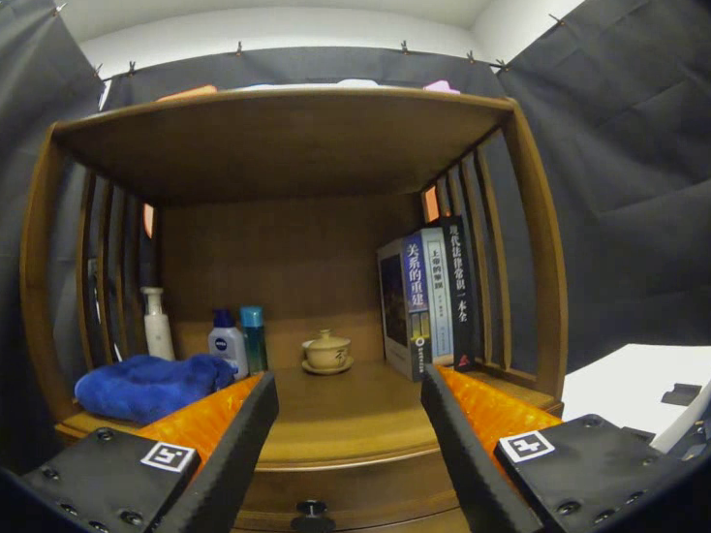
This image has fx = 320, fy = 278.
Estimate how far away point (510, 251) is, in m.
0.95
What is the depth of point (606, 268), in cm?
80.6
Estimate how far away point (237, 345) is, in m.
0.45
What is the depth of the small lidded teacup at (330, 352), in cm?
49.3
